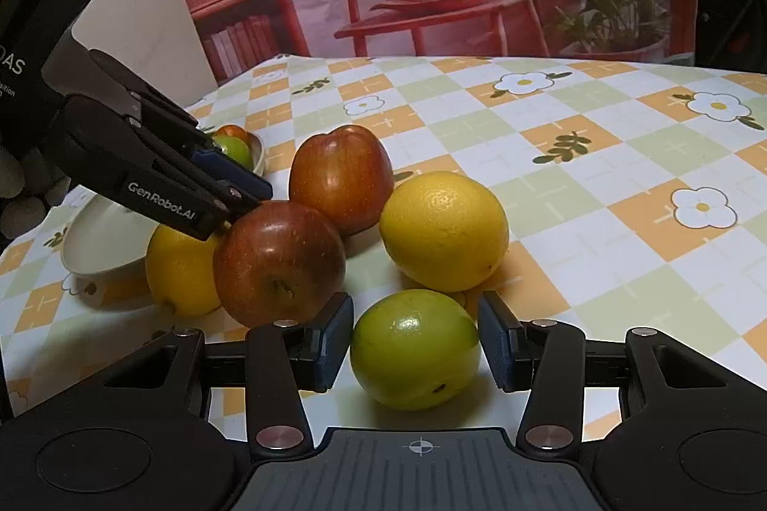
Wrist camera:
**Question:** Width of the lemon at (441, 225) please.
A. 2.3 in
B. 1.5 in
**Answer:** A

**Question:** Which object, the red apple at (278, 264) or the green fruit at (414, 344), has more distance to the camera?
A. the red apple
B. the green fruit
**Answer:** A

